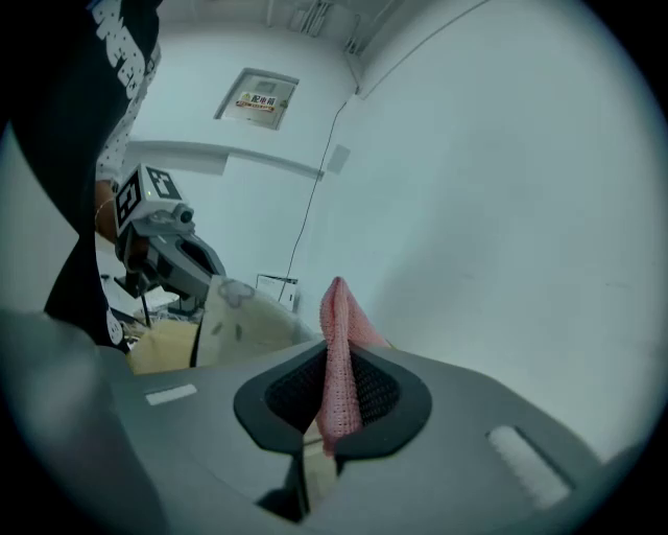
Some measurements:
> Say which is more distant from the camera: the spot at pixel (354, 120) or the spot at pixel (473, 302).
the spot at pixel (354, 120)
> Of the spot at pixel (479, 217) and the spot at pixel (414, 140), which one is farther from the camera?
the spot at pixel (414, 140)
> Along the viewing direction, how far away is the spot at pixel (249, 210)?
0.932 m
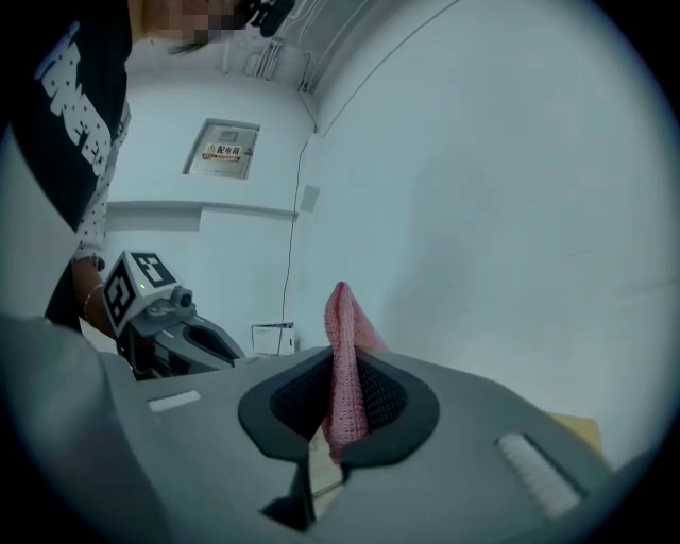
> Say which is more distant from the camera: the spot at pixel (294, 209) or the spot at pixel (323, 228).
the spot at pixel (294, 209)
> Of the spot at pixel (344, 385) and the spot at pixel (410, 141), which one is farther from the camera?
the spot at pixel (410, 141)
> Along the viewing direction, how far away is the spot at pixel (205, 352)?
0.126 m
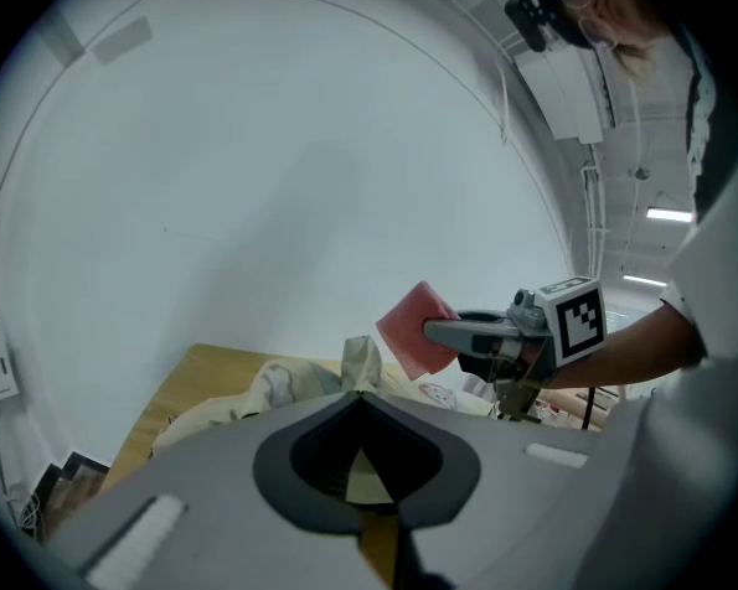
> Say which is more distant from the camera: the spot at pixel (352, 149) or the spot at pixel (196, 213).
the spot at pixel (352, 149)
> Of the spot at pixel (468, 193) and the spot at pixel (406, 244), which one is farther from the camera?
the spot at pixel (468, 193)
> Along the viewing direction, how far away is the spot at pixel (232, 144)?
0.305 m
